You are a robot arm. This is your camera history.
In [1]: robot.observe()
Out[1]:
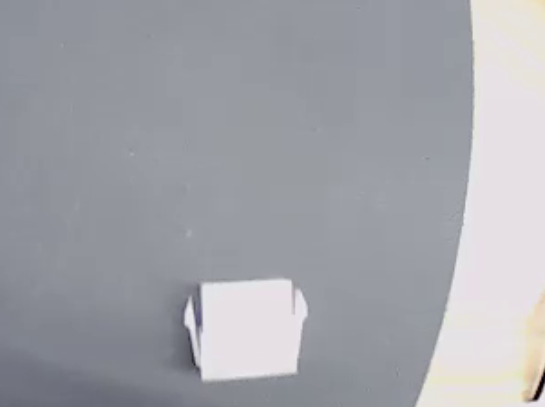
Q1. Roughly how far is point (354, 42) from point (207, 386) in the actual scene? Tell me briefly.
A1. Point (354, 42) and point (207, 386) are 10.8 cm apart.

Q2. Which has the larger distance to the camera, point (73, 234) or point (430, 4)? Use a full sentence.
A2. Of point (73, 234) and point (430, 4), the one farther from the camera is point (430, 4).

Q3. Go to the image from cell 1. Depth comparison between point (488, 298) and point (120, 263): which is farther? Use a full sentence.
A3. In terms of distance to the camera, between point (488, 298) and point (120, 263) the larger belongs to point (488, 298).

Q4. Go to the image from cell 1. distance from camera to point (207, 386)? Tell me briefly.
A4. The z-distance from the camera to point (207, 386) is 13.1 cm.

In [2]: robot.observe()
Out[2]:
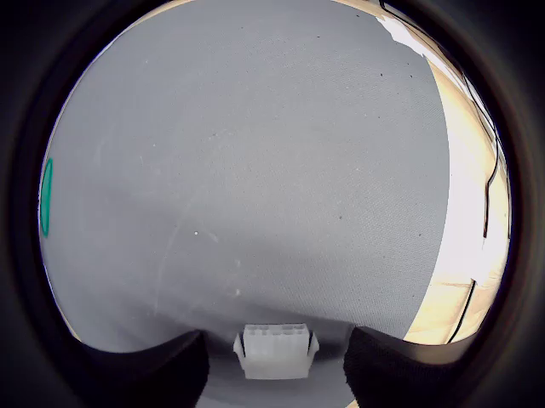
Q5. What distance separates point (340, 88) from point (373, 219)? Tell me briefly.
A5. The estimated distance from point (373, 219) to point (340, 88) is 5.3 cm.

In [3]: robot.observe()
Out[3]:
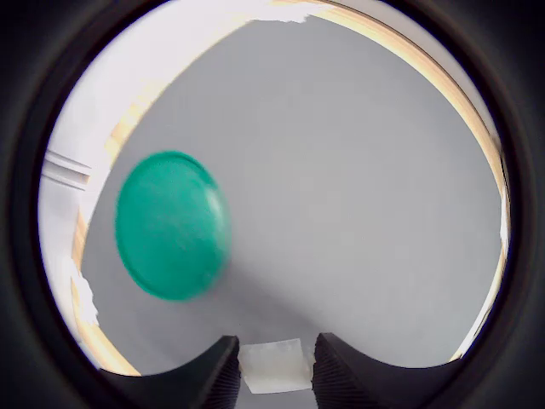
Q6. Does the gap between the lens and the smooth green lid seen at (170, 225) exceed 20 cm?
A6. Nope

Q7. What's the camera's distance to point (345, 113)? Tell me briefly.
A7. Measured from the camera, point (345, 113) is 13.0 cm away.

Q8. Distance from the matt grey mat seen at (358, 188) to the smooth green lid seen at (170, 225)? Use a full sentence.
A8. distance from the smooth green lid seen at (170, 225) to the matt grey mat seen at (358, 188) is roughly 10.9 cm

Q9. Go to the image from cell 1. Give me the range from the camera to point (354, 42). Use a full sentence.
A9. Relative to the camera, point (354, 42) sits at a depth of 14.7 cm.

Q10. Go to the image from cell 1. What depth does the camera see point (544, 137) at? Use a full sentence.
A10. From where the picture was taken, point (544, 137) is about 16.1 cm away.

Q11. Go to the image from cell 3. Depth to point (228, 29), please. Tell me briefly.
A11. The distance between the lens and point (228, 29) is 14.9 cm.

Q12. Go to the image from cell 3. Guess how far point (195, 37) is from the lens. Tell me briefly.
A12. Point (195, 37) sits 14.8 cm from the camera.

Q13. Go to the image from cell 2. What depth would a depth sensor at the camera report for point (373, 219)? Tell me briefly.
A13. The picture puts point (373, 219) at a depth of 8.0 cm.

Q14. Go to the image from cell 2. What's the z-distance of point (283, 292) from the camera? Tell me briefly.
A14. From the lens, point (283, 292) is about 8.0 cm away.

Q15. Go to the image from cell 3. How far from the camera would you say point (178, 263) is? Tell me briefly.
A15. Point (178, 263) has a depth from the camera of 12.6 cm.

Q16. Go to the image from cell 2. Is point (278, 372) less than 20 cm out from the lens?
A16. Yep

